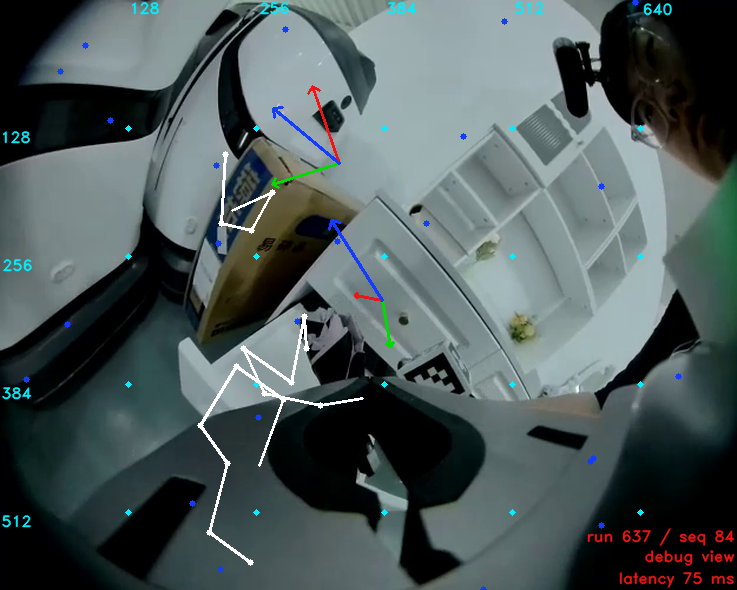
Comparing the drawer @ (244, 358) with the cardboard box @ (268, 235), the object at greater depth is the cardboard box.
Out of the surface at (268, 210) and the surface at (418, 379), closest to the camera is the surface at (418, 379).
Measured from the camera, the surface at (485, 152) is 59.5 centimetres away.
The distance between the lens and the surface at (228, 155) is 33.1 centimetres.
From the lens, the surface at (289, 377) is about 36.2 centimetres away.
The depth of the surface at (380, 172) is 82.8 centimetres.
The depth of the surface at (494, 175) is 67.3 centimetres.
